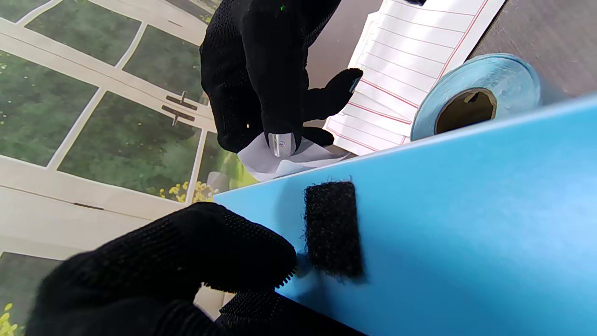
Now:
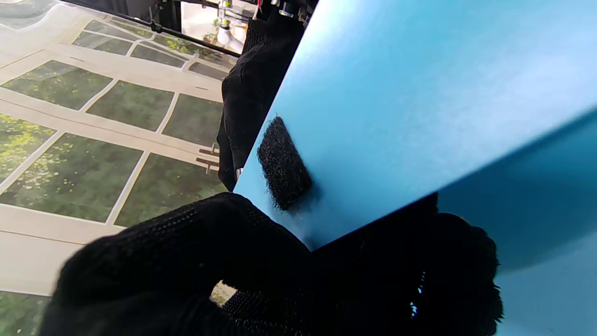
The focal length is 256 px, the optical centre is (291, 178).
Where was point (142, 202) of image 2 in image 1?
[93, 148]
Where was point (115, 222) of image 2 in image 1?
[59, 167]
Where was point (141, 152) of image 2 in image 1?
[95, 88]
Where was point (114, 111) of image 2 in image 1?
[63, 32]
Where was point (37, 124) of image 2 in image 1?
out of view
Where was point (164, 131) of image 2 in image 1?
[125, 68]
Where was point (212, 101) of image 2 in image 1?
[186, 41]
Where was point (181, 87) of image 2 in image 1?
[150, 16]
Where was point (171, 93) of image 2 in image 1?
[137, 22]
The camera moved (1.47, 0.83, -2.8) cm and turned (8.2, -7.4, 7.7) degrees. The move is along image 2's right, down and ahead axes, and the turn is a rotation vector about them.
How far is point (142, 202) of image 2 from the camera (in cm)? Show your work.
Same point in image 1: (93, 148)
Lens distortion: small
Corrected for the turn = (93, 148) rotated by (-8.2, 7.4, -7.7) degrees = (141, 208)
Parallax in y = 208 - 202 = 6 px, too small to triangulate
Estimated depth ≈ 51.9 cm
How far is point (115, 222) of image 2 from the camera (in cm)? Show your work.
Same point in image 1: (59, 167)
Lens distortion: small
Corrected for the turn = (59, 167) rotated by (-8.2, 7.4, -7.7) degrees = (114, 229)
Parallax in y = 229 - 222 = 7 px, too small to triangulate
Estimated depth ≈ 47.7 cm
